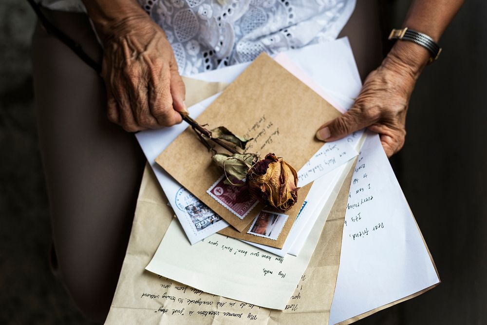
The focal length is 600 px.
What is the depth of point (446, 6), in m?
0.604
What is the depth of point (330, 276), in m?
0.551
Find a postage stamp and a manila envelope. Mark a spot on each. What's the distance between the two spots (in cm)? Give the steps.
Postage stamp: at (233, 198), depth ~ 58.2 cm
Manila envelope: at (259, 121), depth ~ 60.4 cm
Difference in the image plane ~ 8.0 cm
Depth difference = 60.4 - 58.2 = 2.2 cm
Straight-line distance = sqrt(difference in the image plane**2 + depth difference**2) = sqrt(8.0**2 + 2.2**2) = 8.3 cm
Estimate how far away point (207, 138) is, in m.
0.596
